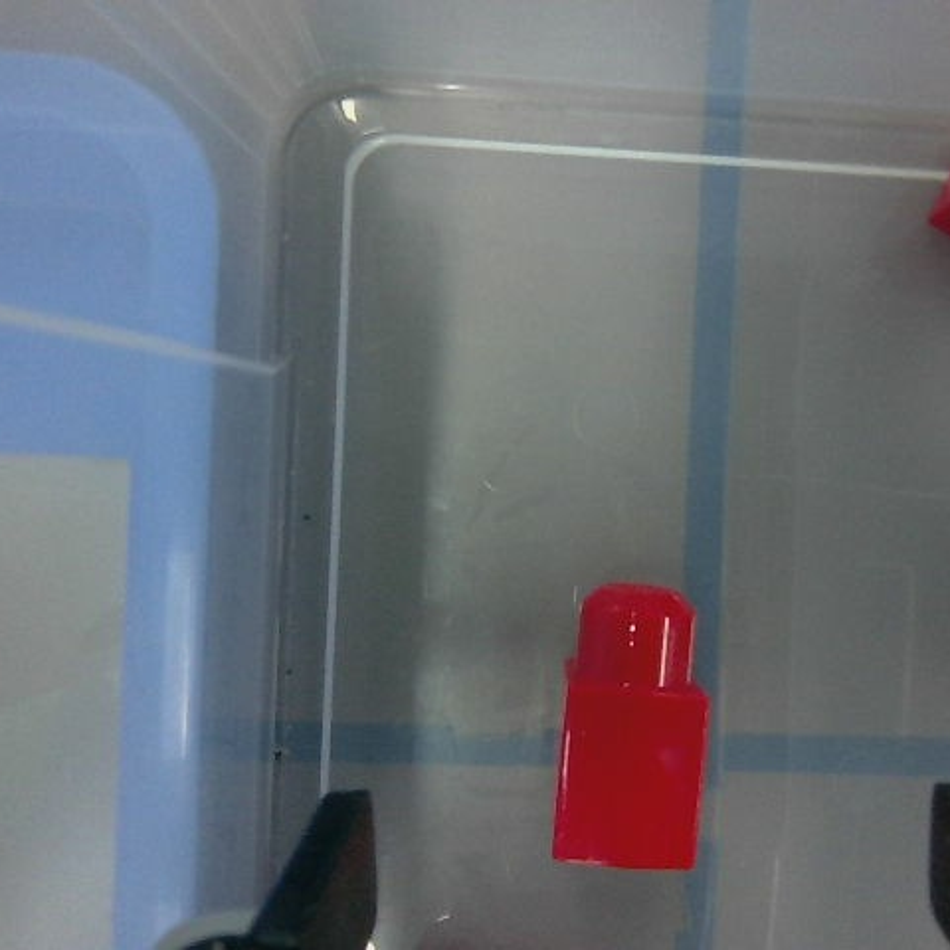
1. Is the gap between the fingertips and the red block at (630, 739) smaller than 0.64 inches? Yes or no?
No
